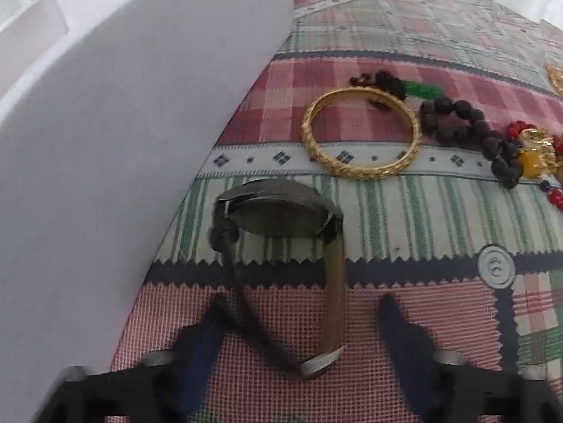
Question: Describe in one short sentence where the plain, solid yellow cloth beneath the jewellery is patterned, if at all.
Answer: The cloth isn't plain yellow; it is covered in checks and stripes in colours such as red, green and white.

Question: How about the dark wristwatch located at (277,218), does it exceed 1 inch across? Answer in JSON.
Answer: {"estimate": true}

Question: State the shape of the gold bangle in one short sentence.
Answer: The gold bangle is a round ring.

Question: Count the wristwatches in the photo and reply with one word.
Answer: One

